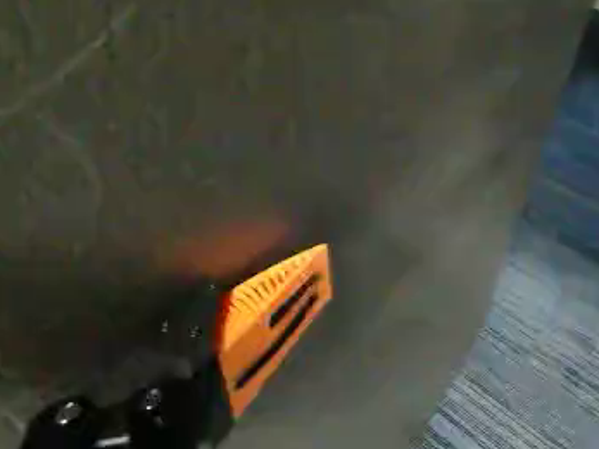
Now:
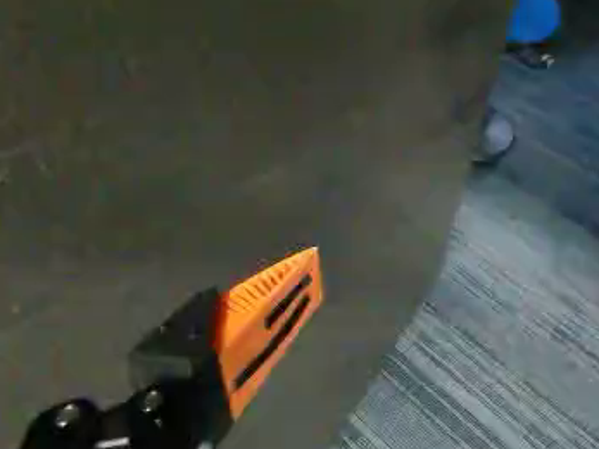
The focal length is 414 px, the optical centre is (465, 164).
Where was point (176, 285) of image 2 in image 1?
hidden
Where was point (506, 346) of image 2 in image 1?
[518, 392]
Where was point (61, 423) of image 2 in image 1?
on the gripper
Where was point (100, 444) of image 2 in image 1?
on the gripper
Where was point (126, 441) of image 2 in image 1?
on the gripper
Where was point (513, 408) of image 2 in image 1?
out of view
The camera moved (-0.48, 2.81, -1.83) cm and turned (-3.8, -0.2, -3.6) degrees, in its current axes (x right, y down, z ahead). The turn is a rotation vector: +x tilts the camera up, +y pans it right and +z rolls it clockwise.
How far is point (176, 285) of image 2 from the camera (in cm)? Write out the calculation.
Match in image 1: hidden, so can't triangulate
Estimated depth ≈ 22.6 cm
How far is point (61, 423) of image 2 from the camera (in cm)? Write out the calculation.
Match in image 1: it moves with the camera, so can't triangulate
Estimated depth ≈ 9.7 cm
